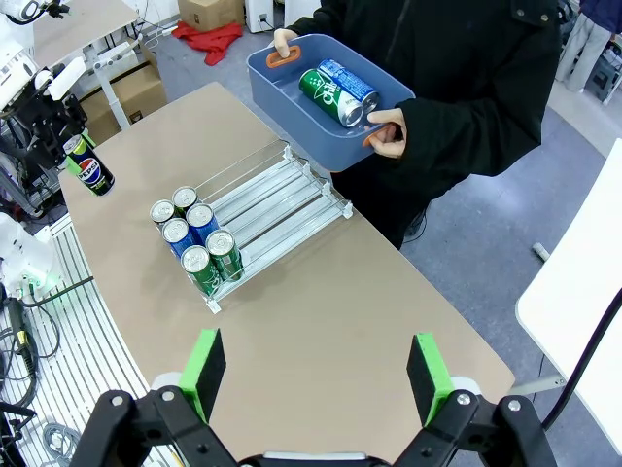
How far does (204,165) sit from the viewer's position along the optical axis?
86.5 centimetres

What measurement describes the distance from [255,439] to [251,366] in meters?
0.143

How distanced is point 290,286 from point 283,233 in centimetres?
12.5

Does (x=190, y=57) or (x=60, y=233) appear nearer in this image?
(x=60, y=233)

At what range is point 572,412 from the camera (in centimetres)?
131.1

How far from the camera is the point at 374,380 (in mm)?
627

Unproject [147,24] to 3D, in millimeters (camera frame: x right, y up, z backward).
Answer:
(-1599, 2125, -2695)

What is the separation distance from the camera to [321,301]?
0.701 m

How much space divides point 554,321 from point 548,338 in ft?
0.157

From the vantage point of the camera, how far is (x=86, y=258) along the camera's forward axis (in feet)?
2.416

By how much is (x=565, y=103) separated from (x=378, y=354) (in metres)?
3.323

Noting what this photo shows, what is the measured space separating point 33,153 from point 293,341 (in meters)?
0.569

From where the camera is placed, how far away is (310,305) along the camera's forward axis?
0.696m

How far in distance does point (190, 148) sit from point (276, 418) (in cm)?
71.0

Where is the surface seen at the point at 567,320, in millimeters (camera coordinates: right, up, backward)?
(631, -193, -681)

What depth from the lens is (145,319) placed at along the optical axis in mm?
673

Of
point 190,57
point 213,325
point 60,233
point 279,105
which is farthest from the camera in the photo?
point 190,57

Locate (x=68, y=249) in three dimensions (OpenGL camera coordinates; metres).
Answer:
(-0.734, -0.023, -0.884)

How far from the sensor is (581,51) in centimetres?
224.1

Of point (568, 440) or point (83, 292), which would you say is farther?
point (568, 440)

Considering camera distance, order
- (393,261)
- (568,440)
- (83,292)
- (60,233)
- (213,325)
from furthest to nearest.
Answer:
1. (568,440)
2. (60,233)
3. (83,292)
4. (393,261)
5. (213,325)

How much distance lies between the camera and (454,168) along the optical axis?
1.816ft

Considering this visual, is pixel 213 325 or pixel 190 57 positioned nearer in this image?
pixel 213 325
